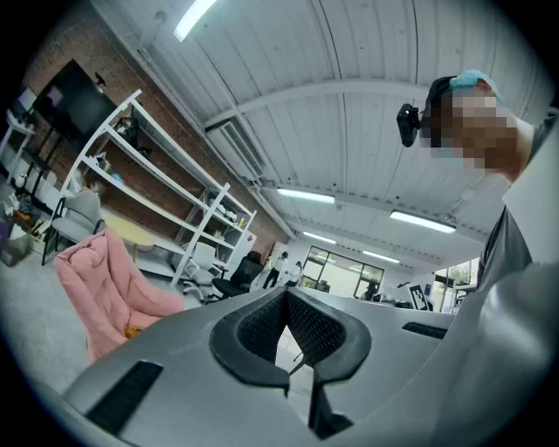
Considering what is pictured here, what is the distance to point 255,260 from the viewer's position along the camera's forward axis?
2462 mm

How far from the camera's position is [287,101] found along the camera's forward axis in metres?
1.344

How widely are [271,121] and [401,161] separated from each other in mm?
1957

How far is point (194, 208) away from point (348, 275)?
20.296ft

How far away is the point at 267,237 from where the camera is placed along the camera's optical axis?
5092 mm

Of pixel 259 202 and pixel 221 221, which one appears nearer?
pixel 221 221

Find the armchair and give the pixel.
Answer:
(106, 289)

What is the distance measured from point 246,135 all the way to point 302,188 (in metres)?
1.611

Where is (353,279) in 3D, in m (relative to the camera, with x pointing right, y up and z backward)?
(3.081, -2.499, -5.225)

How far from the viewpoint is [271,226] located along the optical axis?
16.749 feet

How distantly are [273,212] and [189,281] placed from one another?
3024mm

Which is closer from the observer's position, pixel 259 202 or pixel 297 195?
pixel 297 195

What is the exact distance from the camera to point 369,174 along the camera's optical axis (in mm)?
1827

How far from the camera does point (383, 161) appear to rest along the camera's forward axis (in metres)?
1.501

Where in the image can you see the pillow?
(132,331)

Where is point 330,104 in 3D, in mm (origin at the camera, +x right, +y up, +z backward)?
(545, 1387, -1183)

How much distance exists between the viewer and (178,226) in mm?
2226

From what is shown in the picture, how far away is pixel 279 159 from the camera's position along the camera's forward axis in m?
2.484

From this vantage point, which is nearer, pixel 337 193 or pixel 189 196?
pixel 189 196
